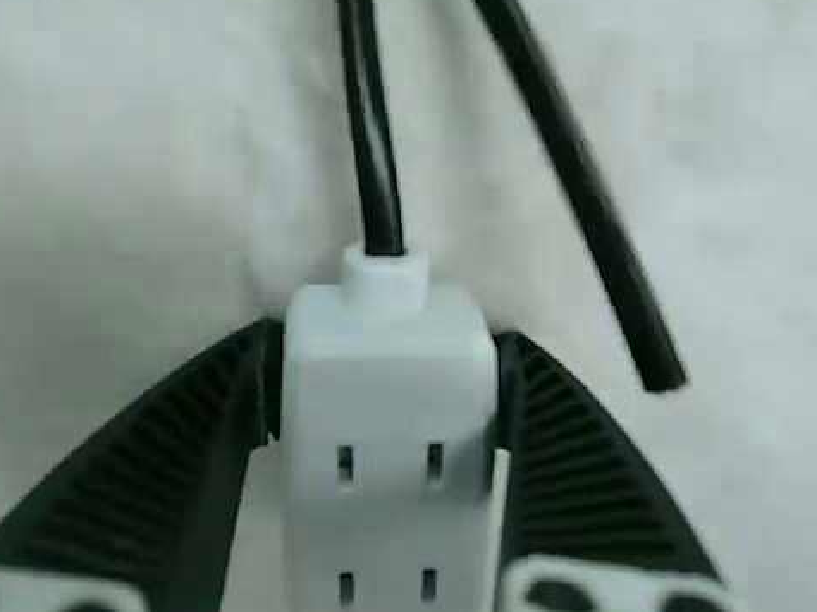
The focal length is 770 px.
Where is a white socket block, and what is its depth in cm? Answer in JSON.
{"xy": [391, 353], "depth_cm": 11.6}
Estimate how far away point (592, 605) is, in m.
0.076
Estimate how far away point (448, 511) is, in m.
0.125
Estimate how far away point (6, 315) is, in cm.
14.2
